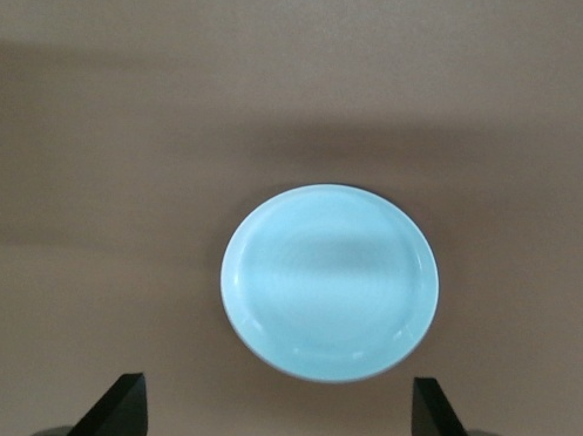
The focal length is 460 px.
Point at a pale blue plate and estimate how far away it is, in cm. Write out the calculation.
Pixel: (330, 277)
Edge pixels: (221, 283), (438, 283)
Span in pixels = 438 - 221 = 217 px
Actual span ≈ 18.2 cm
Depth = focal length × actual span / span in pixels = 460 × 18.2 / 217 = 38.6 cm
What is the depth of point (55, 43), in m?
0.351
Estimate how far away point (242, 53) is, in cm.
34.1
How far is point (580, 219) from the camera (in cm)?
35.9
